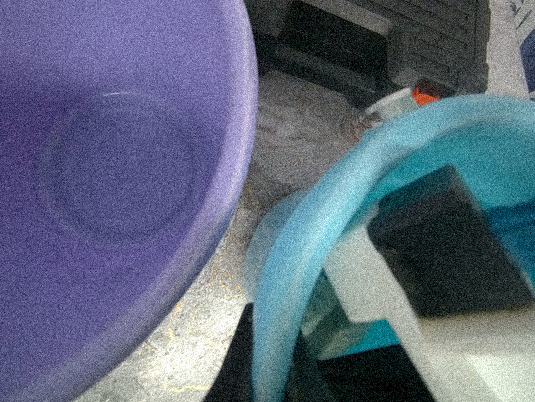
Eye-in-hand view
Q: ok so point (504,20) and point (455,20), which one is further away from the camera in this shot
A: Point (504,20), it's more distant.
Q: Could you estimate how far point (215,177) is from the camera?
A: 2.8 inches or so.
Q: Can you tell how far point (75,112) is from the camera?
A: About 8.3 inches.
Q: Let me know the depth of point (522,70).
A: Roughly 14.7 inches from the viewpoint.
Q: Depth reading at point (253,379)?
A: Point (253,379) sits about 2.6 inches away.
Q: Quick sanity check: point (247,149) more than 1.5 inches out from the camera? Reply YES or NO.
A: YES
